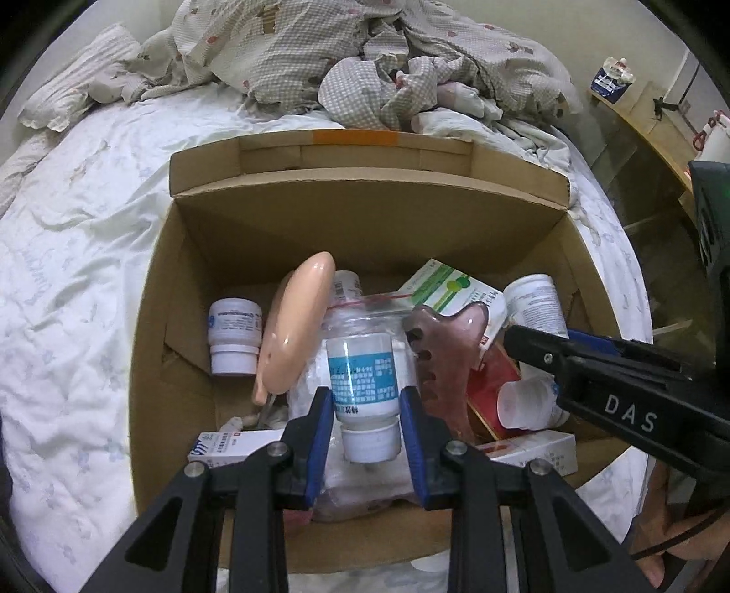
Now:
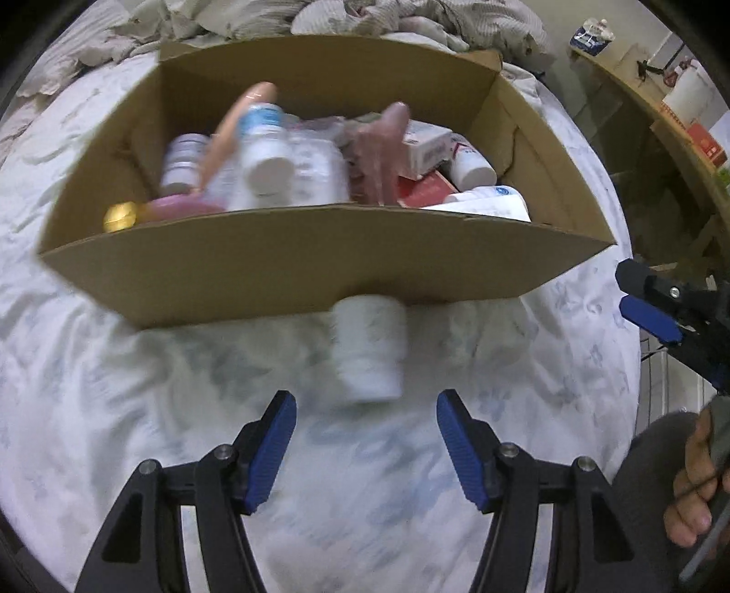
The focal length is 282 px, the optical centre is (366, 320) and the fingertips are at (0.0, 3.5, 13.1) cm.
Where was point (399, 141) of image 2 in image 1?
[476, 348]
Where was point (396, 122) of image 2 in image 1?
[473, 327]
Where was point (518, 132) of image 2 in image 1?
[578, 294]
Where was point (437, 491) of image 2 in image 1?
out of view
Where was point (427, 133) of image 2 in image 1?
[495, 310]
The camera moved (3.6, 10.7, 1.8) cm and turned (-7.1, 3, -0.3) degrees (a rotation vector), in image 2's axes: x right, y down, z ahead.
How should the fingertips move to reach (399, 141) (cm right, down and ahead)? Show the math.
Same point in image 1: (476, 348)
Lens distortion: too large to triangulate
Depth ≈ 14.8 cm
Right of the camera ≈ 2.0 cm
Down from the camera ≈ -11.1 cm
From the fingertips = (right, down, depth) − fingertips = (2.0, -11.1, 14.8) − (0.0, 3.5, 13.1) = (2.0, -14.6, 1.7) cm
Between the fingers? no
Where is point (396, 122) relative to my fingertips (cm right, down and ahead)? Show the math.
Same point in image 1: (473, 327)
Lens distortion: too large to triangulate
Depth ≈ 14.1 cm
Right of the camera ≈ 1.8 cm
Down from the camera ≈ -12.2 cm
From the fingertips = (right, down, depth) − fingertips = (1.8, -12.2, 14.1) − (0.0, 3.5, 13.1) = (1.8, -15.7, 1.0) cm
Between the fingers? no
